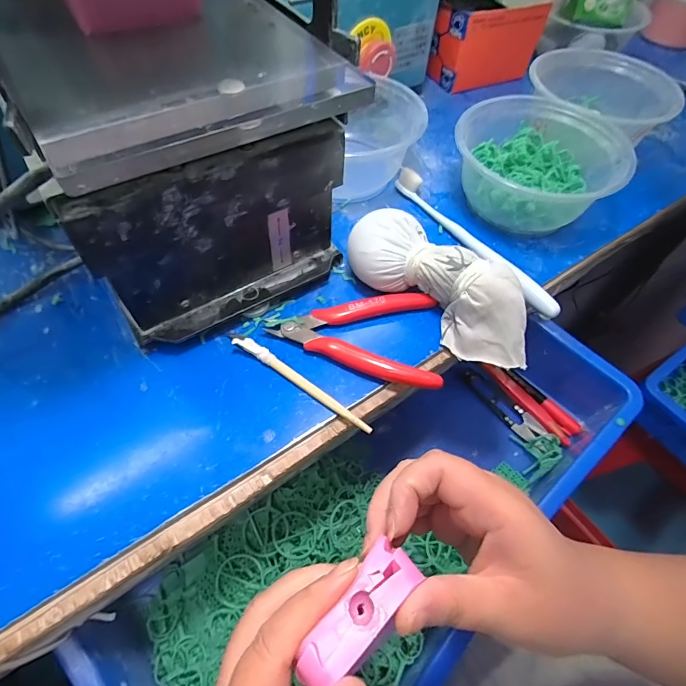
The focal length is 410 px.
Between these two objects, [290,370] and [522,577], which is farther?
[290,370]

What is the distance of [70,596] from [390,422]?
0.904ft

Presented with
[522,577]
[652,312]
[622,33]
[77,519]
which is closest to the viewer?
[522,577]

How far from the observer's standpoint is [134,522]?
0.717 ft

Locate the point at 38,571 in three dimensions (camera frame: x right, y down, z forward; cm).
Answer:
(-15.3, 11.5, 20.3)

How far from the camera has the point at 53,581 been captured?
0.661ft

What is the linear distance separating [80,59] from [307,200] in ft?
0.425

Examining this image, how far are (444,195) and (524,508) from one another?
0.288 m

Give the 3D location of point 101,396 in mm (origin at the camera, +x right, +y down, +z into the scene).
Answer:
(-153, 34, 256)

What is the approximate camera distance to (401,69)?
1.394ft

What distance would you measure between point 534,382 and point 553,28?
1.476 ft

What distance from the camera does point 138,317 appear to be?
0.257 metres

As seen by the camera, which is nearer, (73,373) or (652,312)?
(73,373)

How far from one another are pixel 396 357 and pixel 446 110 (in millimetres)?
336

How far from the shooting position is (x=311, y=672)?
0.145 m

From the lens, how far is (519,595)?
6.71 inches

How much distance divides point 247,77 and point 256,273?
0.133 meters

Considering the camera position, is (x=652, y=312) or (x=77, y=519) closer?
(x=77, y=519)

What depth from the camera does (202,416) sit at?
0.830ft

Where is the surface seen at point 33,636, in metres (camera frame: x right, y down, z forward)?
(-0.148, 0.140, 0.194)

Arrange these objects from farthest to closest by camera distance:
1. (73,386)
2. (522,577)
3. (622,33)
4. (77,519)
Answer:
1. (622,33)
2. (73,386)
3. (77,519)
4. (522,577)

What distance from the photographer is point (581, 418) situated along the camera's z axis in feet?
1.310

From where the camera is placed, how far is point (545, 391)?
419mm
